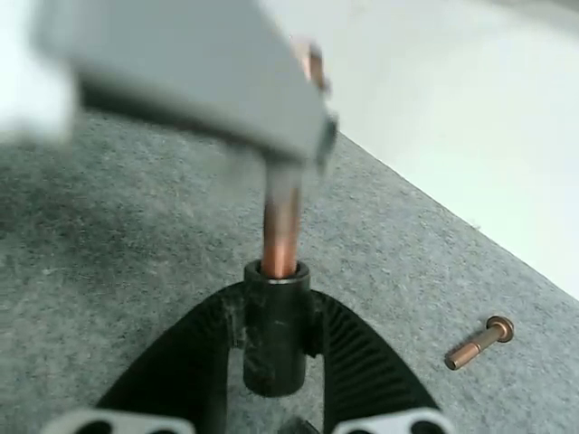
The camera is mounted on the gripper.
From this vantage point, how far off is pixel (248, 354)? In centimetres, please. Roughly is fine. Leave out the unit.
12
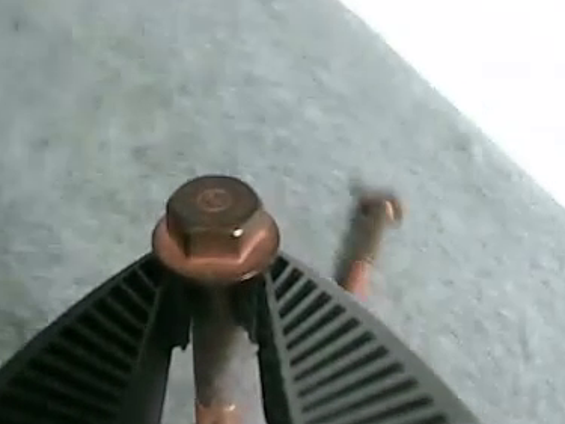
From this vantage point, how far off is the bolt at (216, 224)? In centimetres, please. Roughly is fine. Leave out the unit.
11
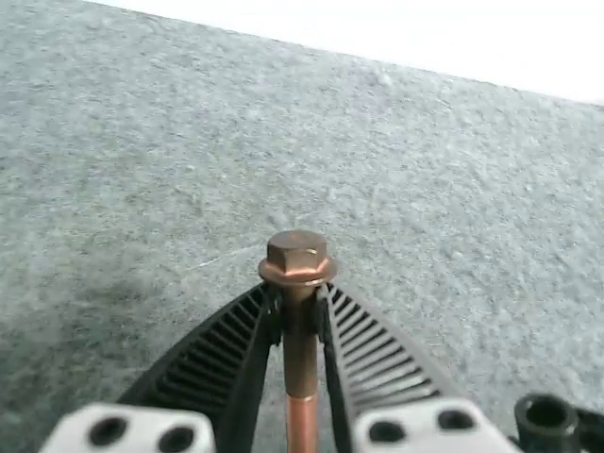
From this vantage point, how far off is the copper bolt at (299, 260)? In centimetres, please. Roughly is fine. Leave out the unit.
11
